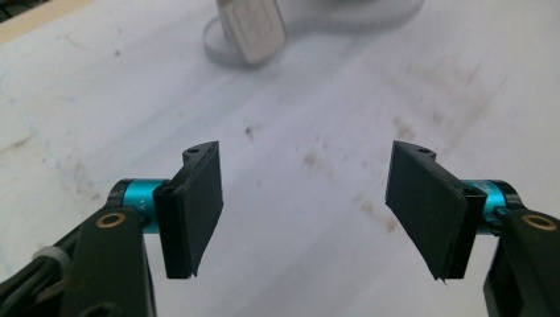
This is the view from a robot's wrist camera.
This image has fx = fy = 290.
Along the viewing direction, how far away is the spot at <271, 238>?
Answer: 17.8cm
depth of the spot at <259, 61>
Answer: 25.2cm
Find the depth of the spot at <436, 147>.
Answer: 20.8cm
